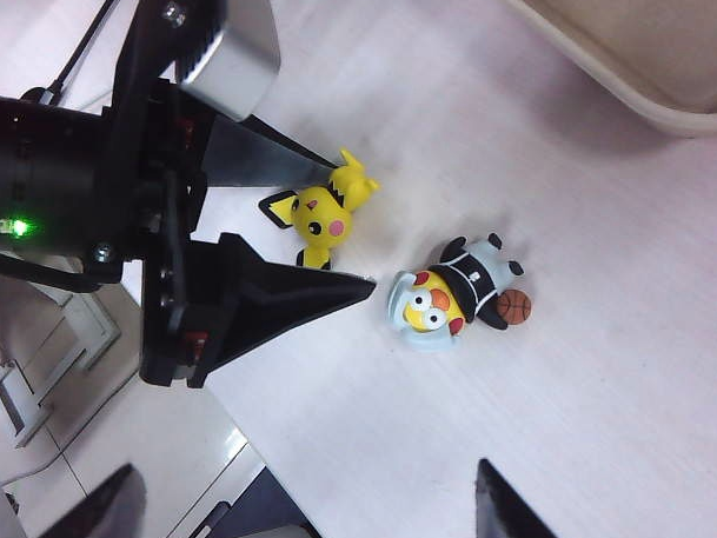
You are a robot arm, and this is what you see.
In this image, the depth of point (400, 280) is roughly 0.236 meters.
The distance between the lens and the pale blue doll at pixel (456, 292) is 0.234 meters.
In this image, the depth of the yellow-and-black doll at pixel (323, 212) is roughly 0.264 meters.
